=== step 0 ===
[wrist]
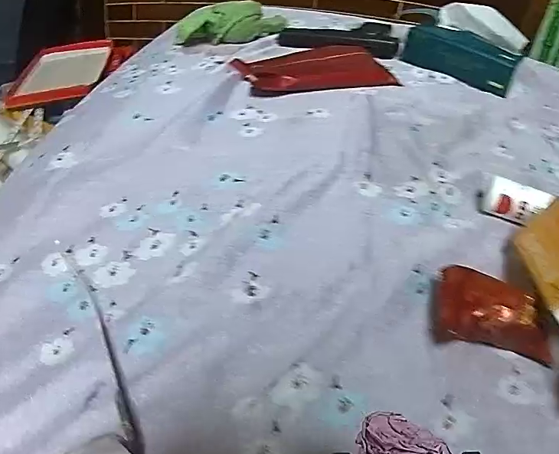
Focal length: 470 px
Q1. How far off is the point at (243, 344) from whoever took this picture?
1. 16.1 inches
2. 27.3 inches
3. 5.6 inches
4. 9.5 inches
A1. 4

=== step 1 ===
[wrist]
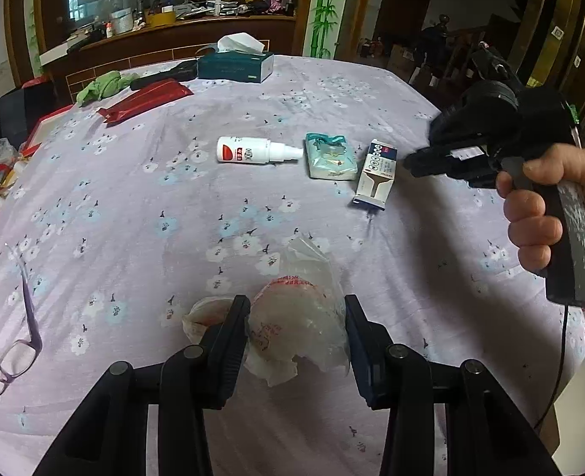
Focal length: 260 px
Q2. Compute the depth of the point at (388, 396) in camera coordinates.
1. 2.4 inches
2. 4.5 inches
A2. 1

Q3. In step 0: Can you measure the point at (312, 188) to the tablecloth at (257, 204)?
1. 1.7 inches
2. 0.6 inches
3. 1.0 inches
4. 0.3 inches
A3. 1

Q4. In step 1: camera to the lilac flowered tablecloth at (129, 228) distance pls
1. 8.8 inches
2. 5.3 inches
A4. 1

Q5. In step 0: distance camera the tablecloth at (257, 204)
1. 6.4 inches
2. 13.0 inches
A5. 2

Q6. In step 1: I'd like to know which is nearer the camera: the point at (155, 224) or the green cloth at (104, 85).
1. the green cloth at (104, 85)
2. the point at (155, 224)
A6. 2

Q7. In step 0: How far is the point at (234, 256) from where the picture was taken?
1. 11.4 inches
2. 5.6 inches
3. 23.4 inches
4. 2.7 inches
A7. 1

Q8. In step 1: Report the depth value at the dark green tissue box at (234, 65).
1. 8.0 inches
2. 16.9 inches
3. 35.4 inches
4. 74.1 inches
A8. 2

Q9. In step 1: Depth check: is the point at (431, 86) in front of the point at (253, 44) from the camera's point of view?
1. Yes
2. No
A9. 2

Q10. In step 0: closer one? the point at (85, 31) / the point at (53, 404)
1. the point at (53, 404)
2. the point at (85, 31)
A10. 1

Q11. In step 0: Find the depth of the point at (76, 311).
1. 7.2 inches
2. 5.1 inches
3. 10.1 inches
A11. 3

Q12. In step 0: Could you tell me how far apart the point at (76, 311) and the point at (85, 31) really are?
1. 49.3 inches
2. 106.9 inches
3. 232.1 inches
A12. 1

